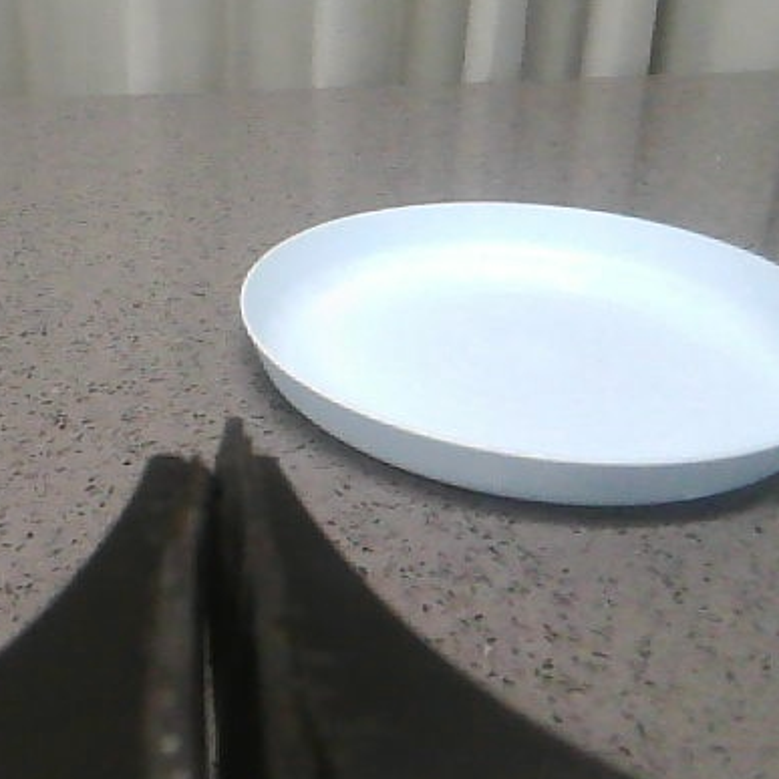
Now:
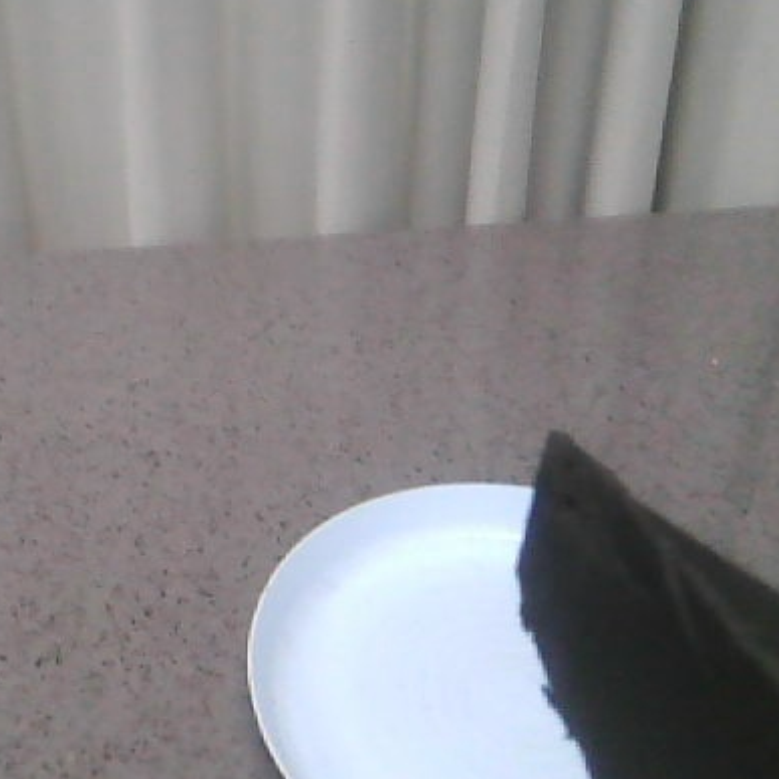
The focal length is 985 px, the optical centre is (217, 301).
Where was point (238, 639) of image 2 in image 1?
[229, 319]
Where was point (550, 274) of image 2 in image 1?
[549, 109]
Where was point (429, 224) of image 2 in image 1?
[427, 84]
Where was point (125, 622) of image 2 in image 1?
[114, 311]
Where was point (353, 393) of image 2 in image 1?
[349, 178]
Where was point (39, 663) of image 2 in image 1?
[24, 335]
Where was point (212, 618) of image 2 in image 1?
[203, 309]
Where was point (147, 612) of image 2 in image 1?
[137, 305]
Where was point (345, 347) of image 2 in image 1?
[341, 151]
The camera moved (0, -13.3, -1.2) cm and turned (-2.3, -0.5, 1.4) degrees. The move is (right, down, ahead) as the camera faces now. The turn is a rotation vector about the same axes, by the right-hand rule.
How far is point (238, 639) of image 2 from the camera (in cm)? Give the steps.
Same point in image 1: (229, 319)
Lens distortion: small
Corrected for the turn = (229, 319) rotated by (2.3, 0.5, -1.4) degrees = (238, 279)
Disparity in y = 279 - 639 = -360 px
Pixels from centre = 279 - 301 = -22 px
Depth = (focal length · move down - pixels from centre · move ahead) / disparity = (985 · (-13.3) - (-22) · (-1.2)) / (-360) = (-13100.5 - 26.4) / (-360) = -13126.9 / (-360) = 36.5 cm
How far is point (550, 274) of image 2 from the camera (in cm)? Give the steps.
Same point in image 1: (549, 109)
Lens distortion: small
Corrected for the turn = (549, 109) rotated by (2.3, 0.5, -1.4) degrees = (556, 59)
Disparity in y = 59 - 274 = -215 px
Pixels from centre = 59 - 301 = -242 px
Depth = (focal length · move down - pixels from centre · move ahead) / disparity = (985 · (-13.3) - (-242) · (-1.2)) / (-215) = (-13100.5 - 290.4) / (-215) = -13390.9 / (-215) = 62.3 cm
